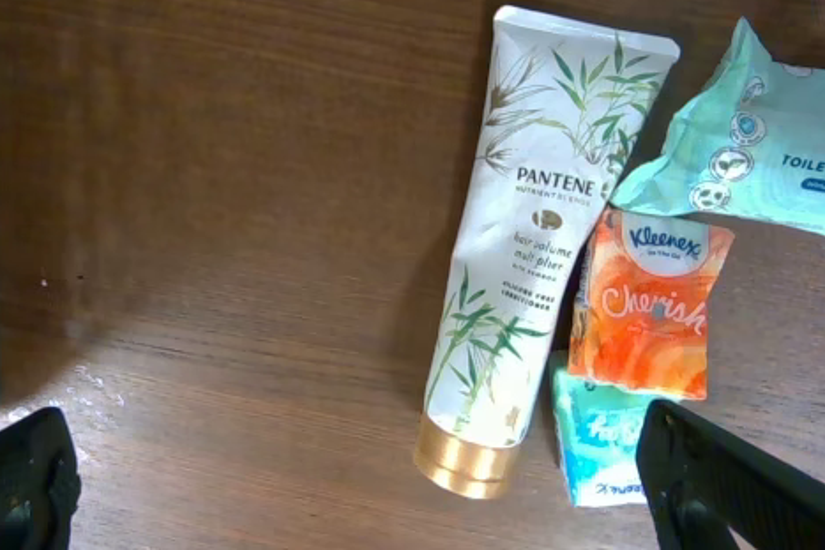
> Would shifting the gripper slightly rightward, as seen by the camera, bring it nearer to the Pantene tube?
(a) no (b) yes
b
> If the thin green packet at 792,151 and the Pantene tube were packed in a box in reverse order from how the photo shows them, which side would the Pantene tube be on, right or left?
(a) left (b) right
b
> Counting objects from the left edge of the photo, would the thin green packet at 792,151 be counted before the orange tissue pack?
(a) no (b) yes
a
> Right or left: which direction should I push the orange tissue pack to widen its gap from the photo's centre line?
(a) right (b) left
a
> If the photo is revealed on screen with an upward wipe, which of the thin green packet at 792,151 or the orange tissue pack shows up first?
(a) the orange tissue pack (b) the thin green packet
a
